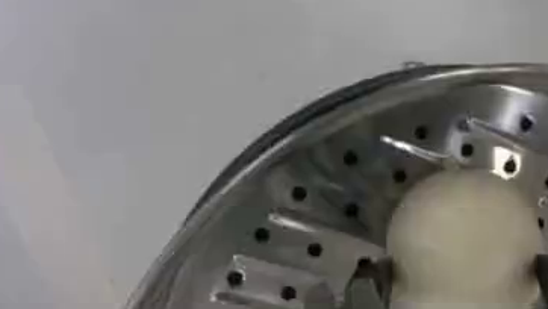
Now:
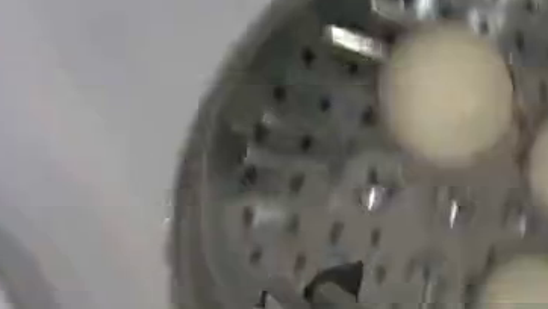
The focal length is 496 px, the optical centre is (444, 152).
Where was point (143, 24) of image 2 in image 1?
[146, 114]
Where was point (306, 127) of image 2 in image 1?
[290, 274]
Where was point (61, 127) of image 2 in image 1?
[43, 218]
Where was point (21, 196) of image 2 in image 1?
out of view
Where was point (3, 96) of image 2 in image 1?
out of view
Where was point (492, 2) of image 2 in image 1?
[524, 139]
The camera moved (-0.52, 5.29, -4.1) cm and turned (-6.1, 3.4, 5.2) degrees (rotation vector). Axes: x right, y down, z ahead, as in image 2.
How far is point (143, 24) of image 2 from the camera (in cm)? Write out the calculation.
In image 1: (146, 114)
Lens distortion: small
Corrected for the turn = (146, 114) rotated by (6.1, -3.4, -5.2) degrees = (96, 88)
Disparity in y = 88 - 24 = 64 px
Pixels from centre = 88 - 152 = -64 px
Depth = (focal length · move down - pixels from centre · move ahead) / disparity = (496 · 5.29 - (-64) · (-4.1)) / 64 = (2623.84 - 262.4) / 64 = 2361.44 / 64 = 36.9 cm
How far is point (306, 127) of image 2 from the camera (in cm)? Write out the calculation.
In image 1: (290, 274)
Lens distortion: small
Corrected for the turn = (290, 274) rotated by (6.1, -3.4, -5.2) degrees = (270, 236)
Disparity in y = 236 - 127 = 109 px
Pixels from centre = 236 - 152 = 84 px
Depth = (focal length · move down - pixels from centre · move ahead) / disparity = (496 · 5.29 - 84 · (-4.1)) / 109 = (2623.84 - (-344.4)) / 109 = 2968.24 / 109 = 27.2 cm
